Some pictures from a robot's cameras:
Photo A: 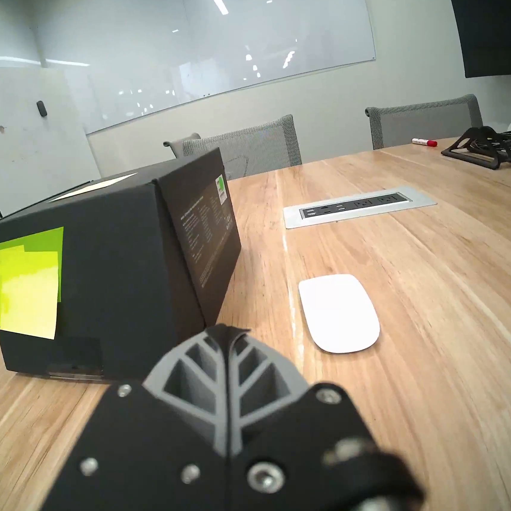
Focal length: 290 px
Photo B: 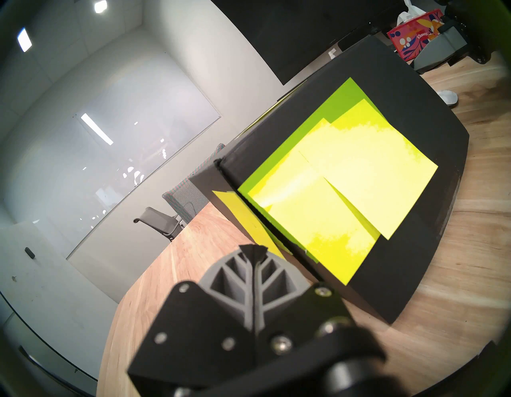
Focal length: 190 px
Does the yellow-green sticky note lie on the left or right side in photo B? Right
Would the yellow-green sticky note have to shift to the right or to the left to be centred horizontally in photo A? Right
